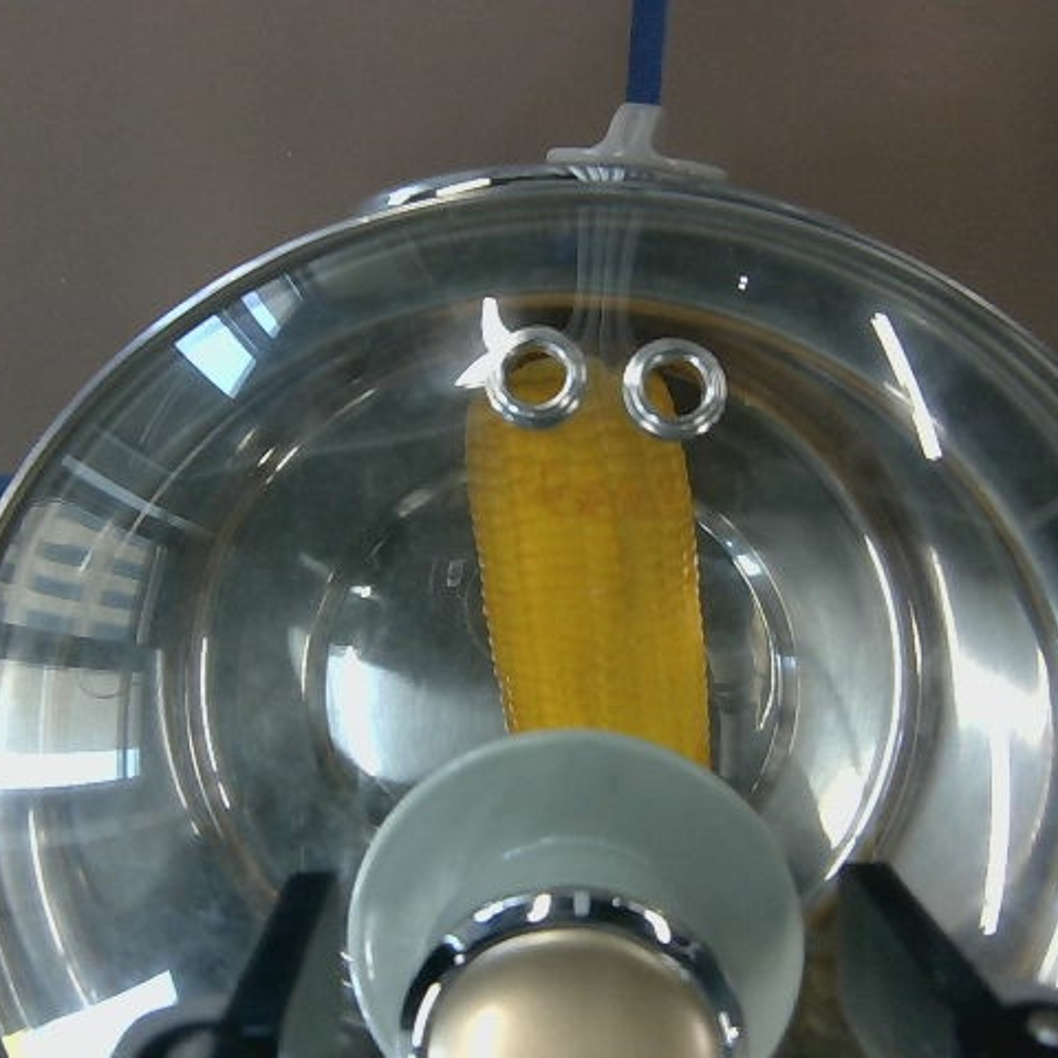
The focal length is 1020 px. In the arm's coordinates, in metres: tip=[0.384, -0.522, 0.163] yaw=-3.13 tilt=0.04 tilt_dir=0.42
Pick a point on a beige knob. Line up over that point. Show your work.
Beige knob: pixel (571, 995)
Spot straight below the gripper: (584, 905)
Gap right in the picture: about -0.002 m
Gap up in the picture: about 0.004 m
Picture right, in the arm's axes = (cos(yaw), sin(yaw)) = (cos(-3.13), sin(-3.13)) = (-1.000, -0.012)
Picture up, in the arm's axes = (-sin(yaw), cos(yaw)) = (0.012, -1.000)
Move = gap right * picture right + gap up * picture up = -0.002 * (-1.000, -0.012) + 0.004 * (0.012, -1.000) = (0.002, -0.004) m
New position = tip + move = (0.384, -0.522) + (0.002, -0.004) = (0.386, -0.526) m
Length of the move = sqrt(0.002^2 + (-0.004)^2) = 0.004 m
Lined up before the move (within 0.02 m)? 0.004 < 0.02, so yes
